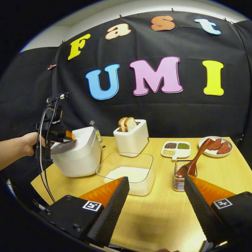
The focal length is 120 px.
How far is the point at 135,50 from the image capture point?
65.3cm

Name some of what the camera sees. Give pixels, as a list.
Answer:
- table (154, 217)

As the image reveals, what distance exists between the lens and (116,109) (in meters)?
0.881

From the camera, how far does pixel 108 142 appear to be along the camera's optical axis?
0.834 metres

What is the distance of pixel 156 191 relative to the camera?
0.332m

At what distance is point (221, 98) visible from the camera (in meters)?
0.573

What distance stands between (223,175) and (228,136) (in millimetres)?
612

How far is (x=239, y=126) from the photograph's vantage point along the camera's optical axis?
0.572 metres

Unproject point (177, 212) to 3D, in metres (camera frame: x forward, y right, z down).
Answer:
(0.215, 0.128, 0.301)

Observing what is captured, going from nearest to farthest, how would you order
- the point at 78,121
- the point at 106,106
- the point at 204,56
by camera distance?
the point at 204,56 < the point at 106,106 < the point at 78,121

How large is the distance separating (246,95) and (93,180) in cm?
123.0

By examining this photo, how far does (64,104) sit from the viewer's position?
0.988 meters

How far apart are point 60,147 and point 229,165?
795 millimetres

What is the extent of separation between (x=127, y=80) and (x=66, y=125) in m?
0.809

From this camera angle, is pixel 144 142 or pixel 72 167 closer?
pixel 72 167

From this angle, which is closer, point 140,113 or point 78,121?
point 140,113

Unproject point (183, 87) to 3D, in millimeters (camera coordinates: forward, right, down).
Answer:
(655, 370, -302)

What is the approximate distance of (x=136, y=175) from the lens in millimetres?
437
